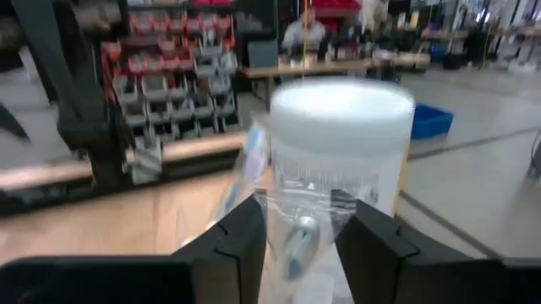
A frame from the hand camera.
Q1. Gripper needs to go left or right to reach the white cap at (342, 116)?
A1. right

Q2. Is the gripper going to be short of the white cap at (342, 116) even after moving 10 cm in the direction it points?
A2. no

